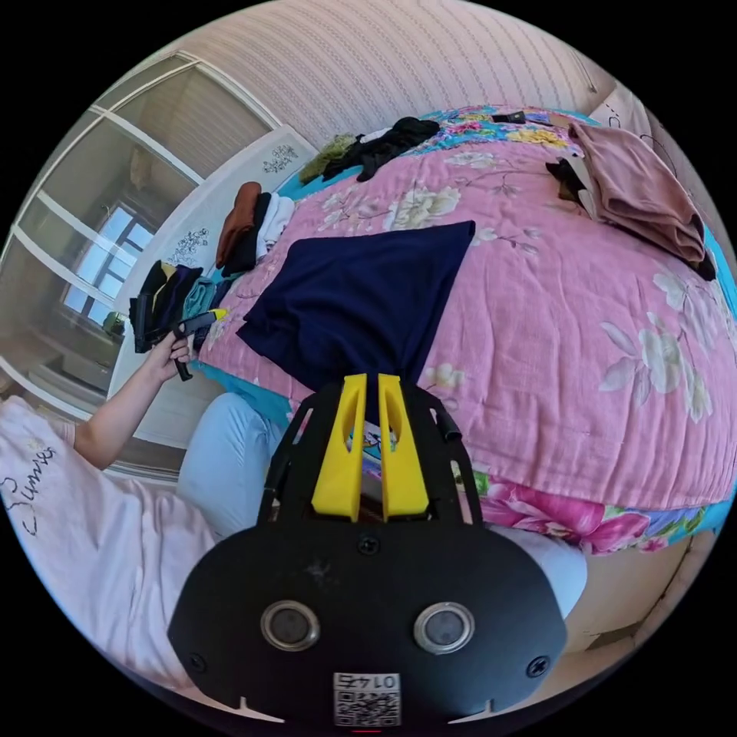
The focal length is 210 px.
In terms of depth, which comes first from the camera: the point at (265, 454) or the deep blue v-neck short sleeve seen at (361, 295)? The deep blue v-neck short sleeve seen at (361, 295).
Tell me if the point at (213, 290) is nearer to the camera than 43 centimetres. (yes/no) No.
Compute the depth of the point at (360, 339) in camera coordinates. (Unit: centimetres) 24.0 centimetres.
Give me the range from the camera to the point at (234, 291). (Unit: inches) 22.8 inches.
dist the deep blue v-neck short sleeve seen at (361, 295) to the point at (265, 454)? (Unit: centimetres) 38.7 centimetres.
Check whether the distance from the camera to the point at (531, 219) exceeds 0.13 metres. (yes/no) Yes.
